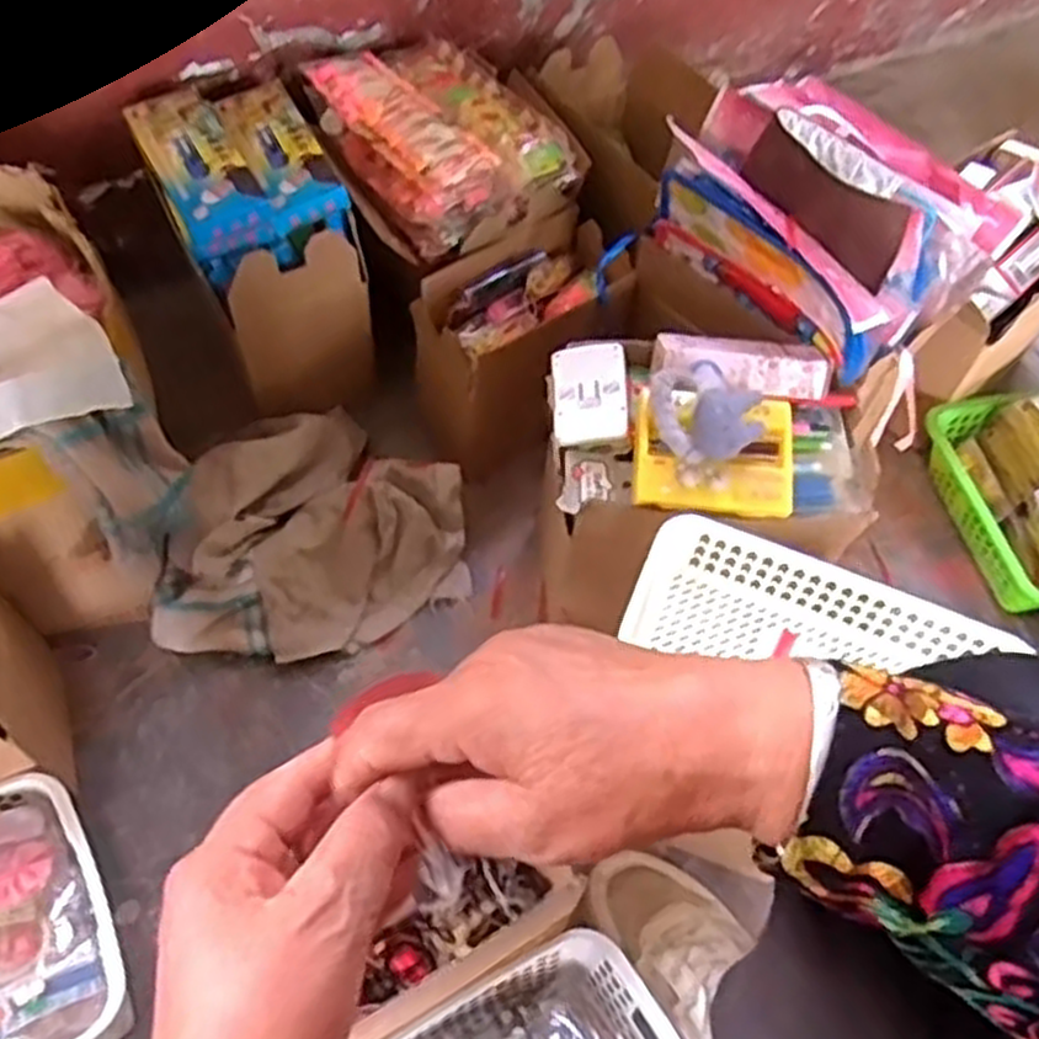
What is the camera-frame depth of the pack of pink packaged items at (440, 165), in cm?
90.6
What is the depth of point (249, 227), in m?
0.834
